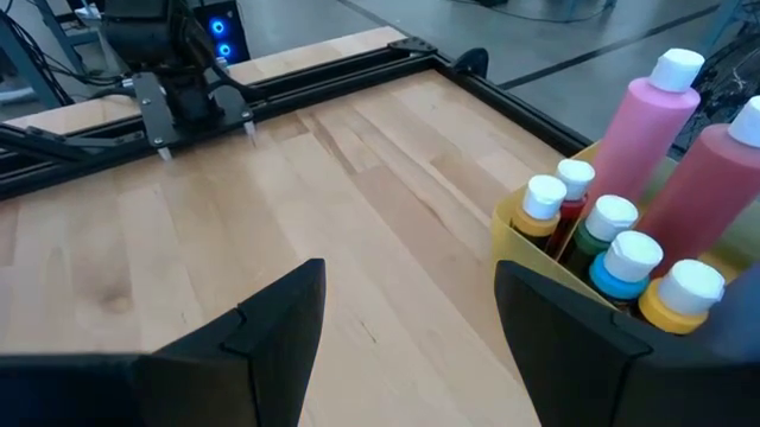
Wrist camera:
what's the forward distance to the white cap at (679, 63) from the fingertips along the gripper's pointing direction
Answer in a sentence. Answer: Counting only the direction the gripper points, the white cap at (679, 63) is ahead of the jaw tips by 20.4 centimetres.
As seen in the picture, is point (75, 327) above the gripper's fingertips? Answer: No.
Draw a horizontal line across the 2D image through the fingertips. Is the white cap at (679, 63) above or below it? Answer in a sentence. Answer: The white cap at (679, 63) appears above the fingertips in the 2D image.
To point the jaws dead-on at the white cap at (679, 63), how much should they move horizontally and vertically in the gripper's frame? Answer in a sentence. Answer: Aligning the claw with the white cap at (679, 63) in the gripper frame takes 20.9 centimetres to the right and 5.8 centimetres up.
